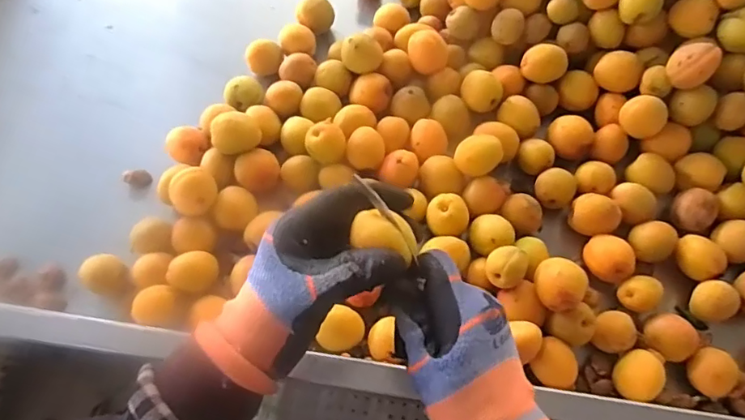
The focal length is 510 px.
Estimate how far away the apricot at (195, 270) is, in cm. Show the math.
Endpoints: (166, 272), (219, 272)
True size ≈ 5.0 cm
Size in pixels = 219 - 166 = 53 px
Distance = focal length × true size / size in pixels = 510 × 5.0 / 53 = 48.1 cm
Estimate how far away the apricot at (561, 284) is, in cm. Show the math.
Endpoints: (534, 284), (589, 284)
True size ≈ 4.7 cm
Size in pixels = 589 - 534 = 55 px
Distance = focal length × true size / size in pixels = 510 × 4.7 / 55 = 43.6 cm
